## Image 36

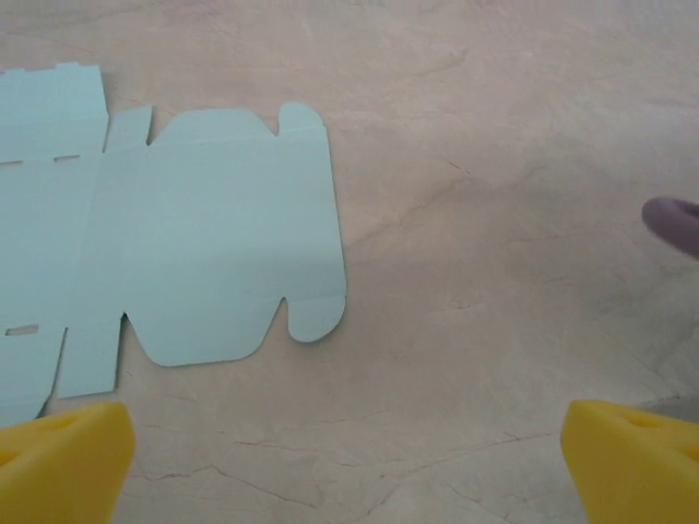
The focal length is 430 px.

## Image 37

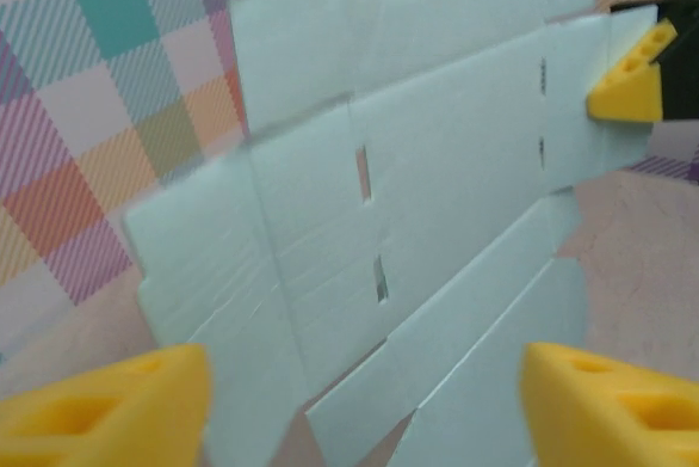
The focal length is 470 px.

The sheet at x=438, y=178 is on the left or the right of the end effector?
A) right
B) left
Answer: A
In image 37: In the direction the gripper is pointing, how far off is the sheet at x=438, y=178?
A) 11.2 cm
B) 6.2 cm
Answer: A
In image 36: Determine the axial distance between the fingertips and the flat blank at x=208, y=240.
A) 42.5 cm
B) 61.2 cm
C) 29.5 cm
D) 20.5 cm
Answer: D
